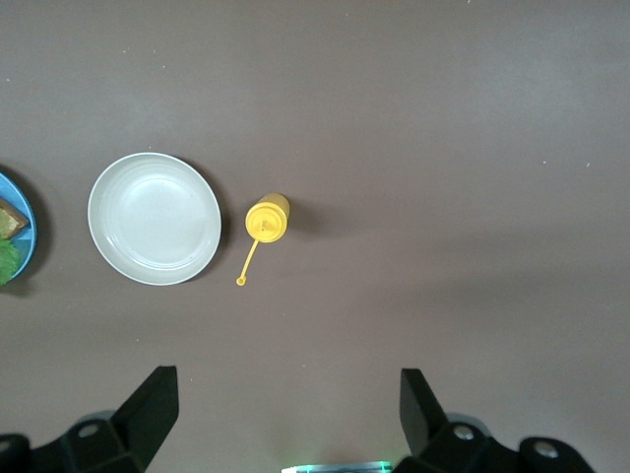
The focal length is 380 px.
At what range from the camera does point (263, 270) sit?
0.600 meters

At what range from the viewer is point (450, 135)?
0.552m

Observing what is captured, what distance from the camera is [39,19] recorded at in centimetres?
52.7

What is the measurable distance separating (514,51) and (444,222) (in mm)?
256

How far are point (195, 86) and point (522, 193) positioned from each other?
50.6cm

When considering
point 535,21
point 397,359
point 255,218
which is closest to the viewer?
point 255,218

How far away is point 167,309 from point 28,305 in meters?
0.232

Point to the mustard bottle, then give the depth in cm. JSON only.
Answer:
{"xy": [267, 217], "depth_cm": 43.1}

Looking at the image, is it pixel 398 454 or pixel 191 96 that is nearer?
pixel 191 96

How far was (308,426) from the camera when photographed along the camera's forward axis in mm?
659

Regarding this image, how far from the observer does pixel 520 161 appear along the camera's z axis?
55.9 cm

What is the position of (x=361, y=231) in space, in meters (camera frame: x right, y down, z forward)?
(0.068, -0.011, 0.584)

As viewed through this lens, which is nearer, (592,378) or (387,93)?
(387,93)

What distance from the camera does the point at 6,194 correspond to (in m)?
0.567

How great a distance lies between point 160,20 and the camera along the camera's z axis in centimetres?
52.5

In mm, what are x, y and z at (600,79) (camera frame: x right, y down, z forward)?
(401, -225, 534)

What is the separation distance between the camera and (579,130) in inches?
21.61

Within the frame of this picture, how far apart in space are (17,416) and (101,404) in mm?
153
